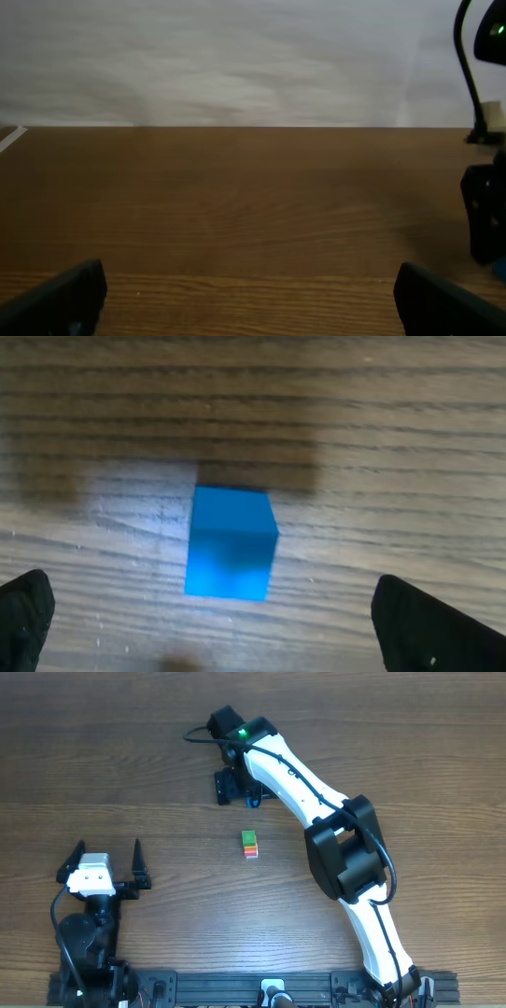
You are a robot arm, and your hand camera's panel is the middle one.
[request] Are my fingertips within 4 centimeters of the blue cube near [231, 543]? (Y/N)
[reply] Y
